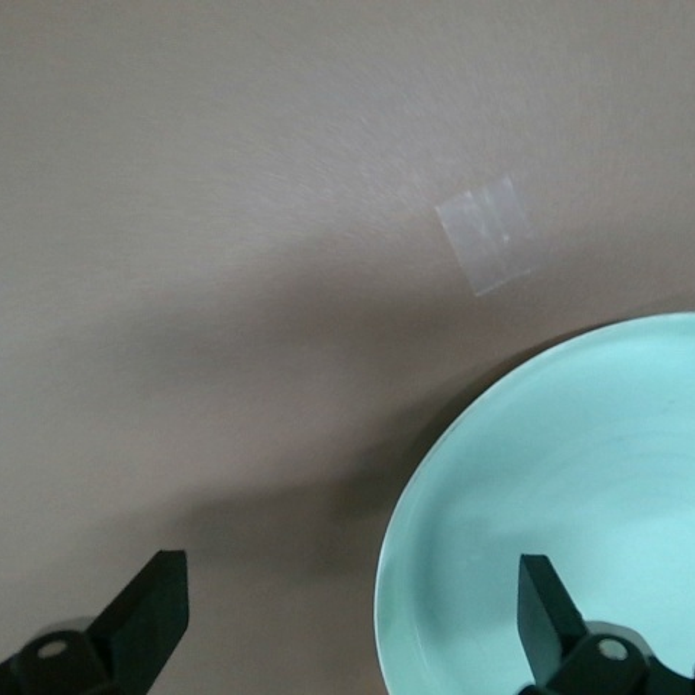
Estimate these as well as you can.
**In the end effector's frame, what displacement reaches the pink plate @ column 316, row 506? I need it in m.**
Pink plate not visible.

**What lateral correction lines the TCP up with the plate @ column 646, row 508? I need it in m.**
0.092 right

